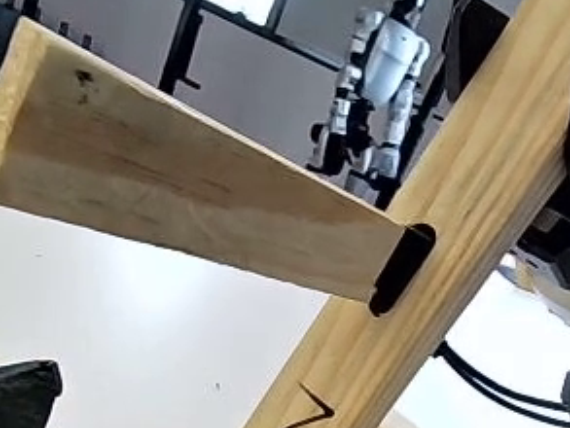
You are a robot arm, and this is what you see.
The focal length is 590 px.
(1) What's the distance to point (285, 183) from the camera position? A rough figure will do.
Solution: 141mm.
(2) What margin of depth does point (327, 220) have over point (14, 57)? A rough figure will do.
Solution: 53mm.
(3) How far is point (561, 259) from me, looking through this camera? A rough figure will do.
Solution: 219mm.
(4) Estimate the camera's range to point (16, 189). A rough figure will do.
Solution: 104mm.
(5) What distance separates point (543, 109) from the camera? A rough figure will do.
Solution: 179mm.
